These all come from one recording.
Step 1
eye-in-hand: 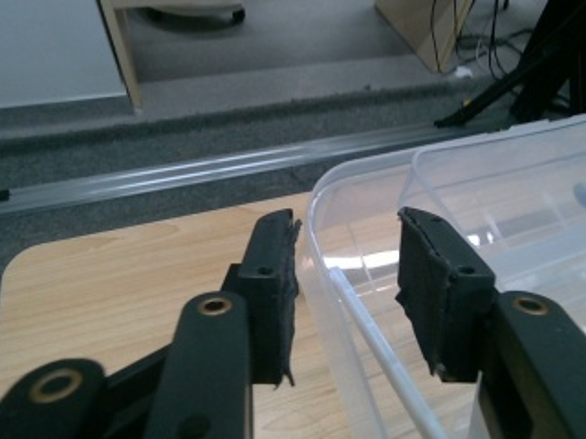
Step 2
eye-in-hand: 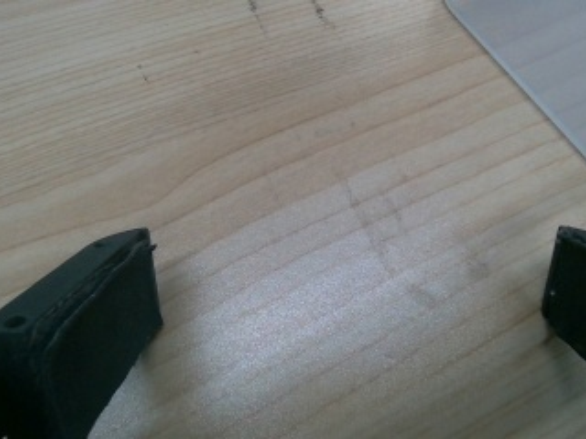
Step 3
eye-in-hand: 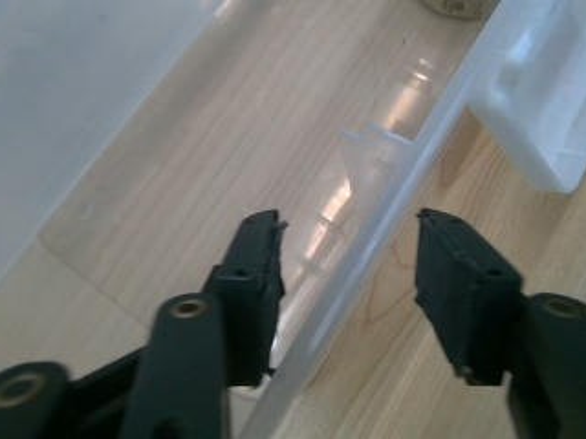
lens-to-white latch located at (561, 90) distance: 0.117m
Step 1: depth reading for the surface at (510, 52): 1.725m
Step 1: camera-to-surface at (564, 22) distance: 1.065m
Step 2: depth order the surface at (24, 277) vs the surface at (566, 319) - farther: the surface at (24, 277)
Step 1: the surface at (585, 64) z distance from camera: 1.117m
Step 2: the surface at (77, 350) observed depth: 0.062m
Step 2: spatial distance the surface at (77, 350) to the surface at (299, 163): 0.072m
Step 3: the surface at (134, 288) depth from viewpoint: 0.198m
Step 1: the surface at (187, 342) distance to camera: 0.062m
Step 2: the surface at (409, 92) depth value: 0.122m
